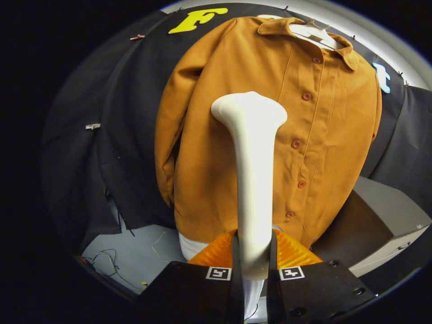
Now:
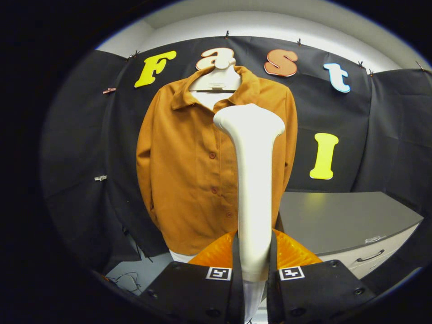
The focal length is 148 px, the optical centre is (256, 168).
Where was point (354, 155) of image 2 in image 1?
[377, 151]
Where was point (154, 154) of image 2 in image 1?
[209, 74]
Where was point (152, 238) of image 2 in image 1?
[139, 206]
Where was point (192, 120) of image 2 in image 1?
[285, 52]
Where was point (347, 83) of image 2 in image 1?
[388, 85]
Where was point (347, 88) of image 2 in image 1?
[388, 89]
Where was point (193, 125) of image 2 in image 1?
[286, 56]
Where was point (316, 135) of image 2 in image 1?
hidden
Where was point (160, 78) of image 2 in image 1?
[203, 27]
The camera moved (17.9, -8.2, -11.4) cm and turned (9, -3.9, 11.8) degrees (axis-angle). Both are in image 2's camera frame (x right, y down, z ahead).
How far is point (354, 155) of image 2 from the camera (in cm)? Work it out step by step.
Match in image 1: (377, 151)
Lens distortion: too large to triangulate
Depth by eye: about 81.8 cm
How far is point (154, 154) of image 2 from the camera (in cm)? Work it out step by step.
Match in image 1: (209, 74)
Lens distortion: too large to triangulate
Depth by eye: about 32.7 cm
